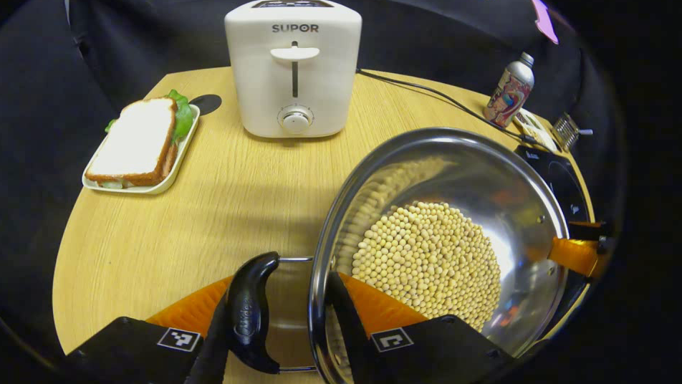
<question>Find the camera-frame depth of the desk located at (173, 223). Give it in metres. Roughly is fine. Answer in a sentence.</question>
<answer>Looking through the camera, the desk located at (173, 223) is about 0.16 metres away.</answer>
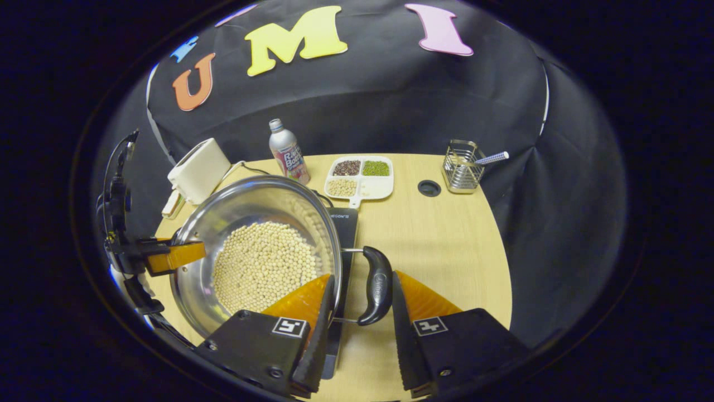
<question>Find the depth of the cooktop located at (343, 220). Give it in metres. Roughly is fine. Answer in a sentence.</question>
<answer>Looking through the camera, the cooktop located at (343, 220) is about 0.30 metres away.</answer>
